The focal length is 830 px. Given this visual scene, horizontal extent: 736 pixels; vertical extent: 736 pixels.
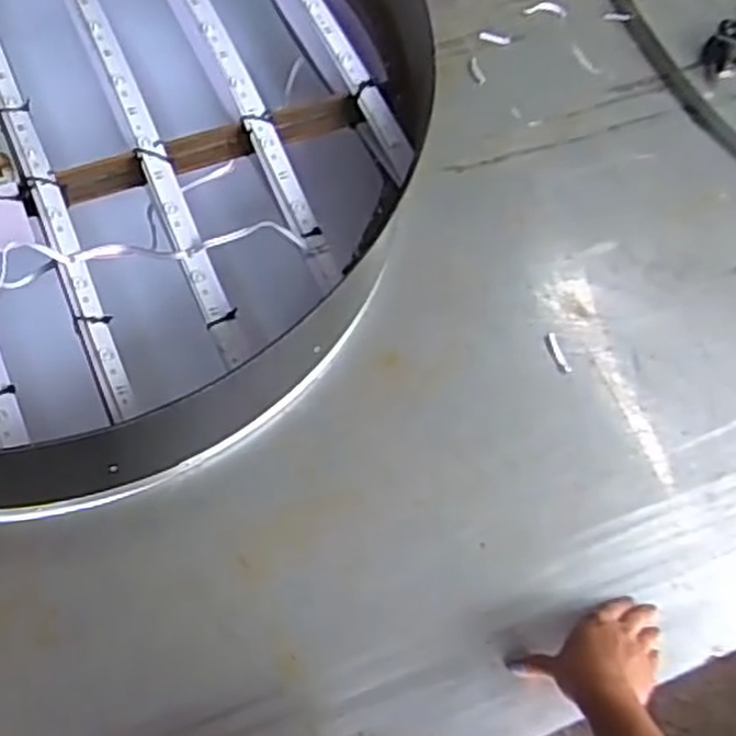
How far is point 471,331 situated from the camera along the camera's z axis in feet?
2.944

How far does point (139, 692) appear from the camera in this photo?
676 mm

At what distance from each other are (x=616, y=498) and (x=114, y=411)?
49.6 cm

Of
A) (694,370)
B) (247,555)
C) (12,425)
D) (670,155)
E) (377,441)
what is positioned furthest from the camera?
(670,155)

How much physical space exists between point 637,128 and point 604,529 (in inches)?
21.40

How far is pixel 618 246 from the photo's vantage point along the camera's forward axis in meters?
1.015

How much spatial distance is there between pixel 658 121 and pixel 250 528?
751mm

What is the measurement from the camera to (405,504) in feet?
2.662

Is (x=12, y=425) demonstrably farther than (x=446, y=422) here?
No

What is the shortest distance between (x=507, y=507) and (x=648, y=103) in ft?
1.996

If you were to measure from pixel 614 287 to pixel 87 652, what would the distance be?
0.691 meters

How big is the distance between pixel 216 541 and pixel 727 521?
1.654 feet

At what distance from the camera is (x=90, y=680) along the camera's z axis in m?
0.668

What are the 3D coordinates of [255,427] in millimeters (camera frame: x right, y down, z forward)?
(-120, 63, 829)

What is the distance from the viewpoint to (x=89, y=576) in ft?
2.312

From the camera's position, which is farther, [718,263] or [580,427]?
[718,263]

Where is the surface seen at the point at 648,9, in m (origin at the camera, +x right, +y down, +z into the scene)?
(0.367, -0.482, 1.254)

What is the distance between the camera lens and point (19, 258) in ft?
2.405

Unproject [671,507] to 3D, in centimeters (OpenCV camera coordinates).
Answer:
(28.9, 14.2, 86.6)

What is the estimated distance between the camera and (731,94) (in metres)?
1.184

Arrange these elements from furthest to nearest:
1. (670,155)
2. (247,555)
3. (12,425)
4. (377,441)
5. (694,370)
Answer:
(670,155) → (694,370) → (377,441) → (247,555) → (12,425)

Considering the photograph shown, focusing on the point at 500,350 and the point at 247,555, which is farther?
the point at 500,350

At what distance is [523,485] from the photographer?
84.0 cm
